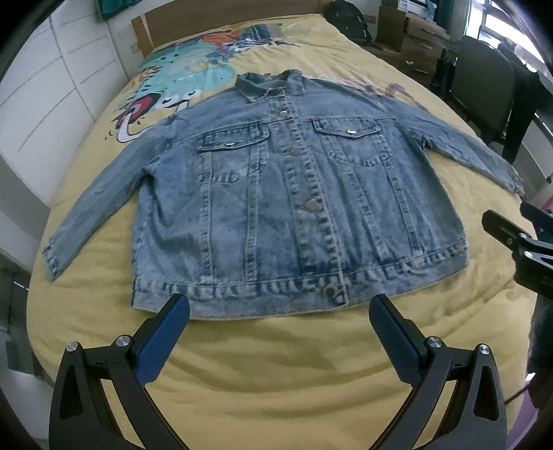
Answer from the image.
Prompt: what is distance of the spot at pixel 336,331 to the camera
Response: Around 8.3 in.

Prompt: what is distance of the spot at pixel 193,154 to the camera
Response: Around 13.6 in.

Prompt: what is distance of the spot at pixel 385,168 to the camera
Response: Around 11.9 in.

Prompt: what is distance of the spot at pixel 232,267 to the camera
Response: Around 9.8 in.

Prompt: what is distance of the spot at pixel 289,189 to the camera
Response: Around 11.6 in.

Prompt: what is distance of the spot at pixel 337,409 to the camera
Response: Around 6.6 in.

